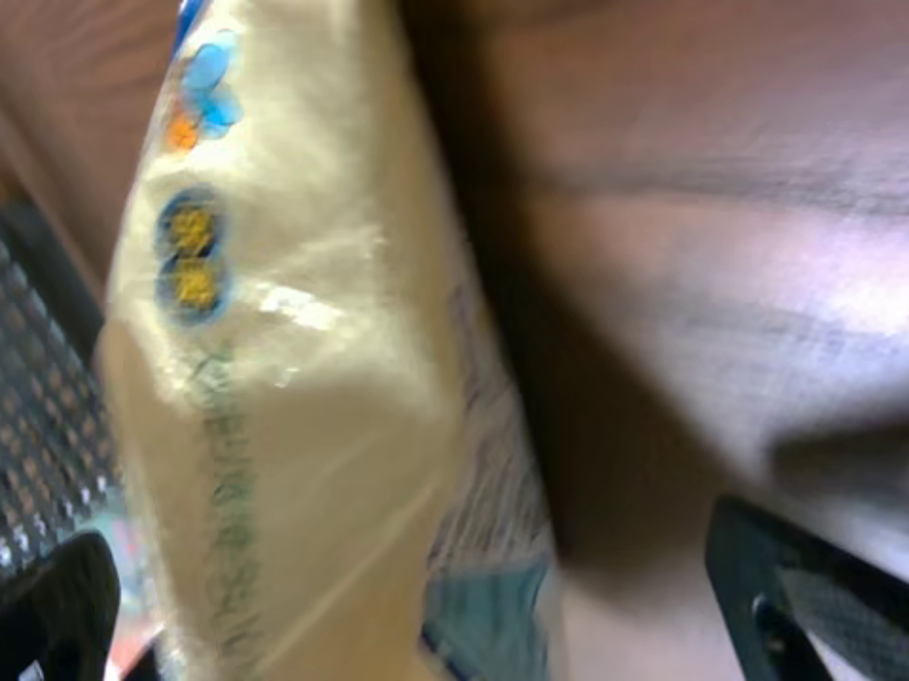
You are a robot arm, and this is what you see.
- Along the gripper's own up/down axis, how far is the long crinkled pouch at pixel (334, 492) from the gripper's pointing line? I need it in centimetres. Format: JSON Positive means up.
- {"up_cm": 0.7}
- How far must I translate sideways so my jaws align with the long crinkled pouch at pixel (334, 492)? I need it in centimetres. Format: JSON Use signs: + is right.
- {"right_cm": -0.9}
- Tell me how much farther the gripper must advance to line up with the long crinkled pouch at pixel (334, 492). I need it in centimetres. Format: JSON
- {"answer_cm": 0.8}
